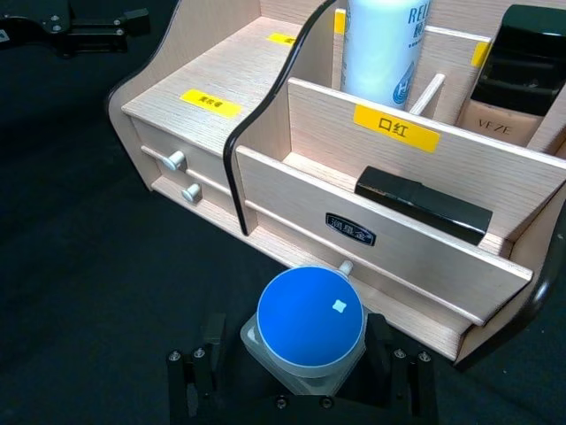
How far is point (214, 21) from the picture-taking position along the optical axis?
29.2cm

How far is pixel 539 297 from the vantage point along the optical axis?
0.439 ft

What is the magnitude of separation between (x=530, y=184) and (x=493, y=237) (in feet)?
0.146

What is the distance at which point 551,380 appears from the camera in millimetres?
196

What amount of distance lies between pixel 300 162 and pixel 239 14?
0.160 m

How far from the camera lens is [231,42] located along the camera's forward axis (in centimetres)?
30.5

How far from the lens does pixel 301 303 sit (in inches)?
7.10

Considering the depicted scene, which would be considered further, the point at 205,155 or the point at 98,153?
the point at 98,153

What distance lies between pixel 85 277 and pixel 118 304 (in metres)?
0.039

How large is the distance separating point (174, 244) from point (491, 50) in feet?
0.782

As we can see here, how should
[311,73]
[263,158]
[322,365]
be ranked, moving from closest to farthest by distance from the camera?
[322,365], [263,158], [311,73]

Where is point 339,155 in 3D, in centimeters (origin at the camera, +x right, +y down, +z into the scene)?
(4.0, -3.9, 23.8)

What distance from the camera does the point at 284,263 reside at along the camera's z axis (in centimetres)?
25.4

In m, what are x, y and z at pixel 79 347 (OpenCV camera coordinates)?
(-0.134, 0.089, 0.228)

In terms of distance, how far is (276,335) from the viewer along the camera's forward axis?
17.0 cm

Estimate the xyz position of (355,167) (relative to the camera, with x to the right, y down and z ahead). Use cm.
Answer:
(5.0, -3.0, 23.6)

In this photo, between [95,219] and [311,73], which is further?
[95,219]

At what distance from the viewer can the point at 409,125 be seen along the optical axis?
0.623 feet

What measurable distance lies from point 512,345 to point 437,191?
104 millimetres

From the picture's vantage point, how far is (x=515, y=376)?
198mm

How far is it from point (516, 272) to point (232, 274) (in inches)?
6.85

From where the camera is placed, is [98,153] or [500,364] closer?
[500,364]

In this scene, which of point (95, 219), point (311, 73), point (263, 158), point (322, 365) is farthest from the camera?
point (95, 219)
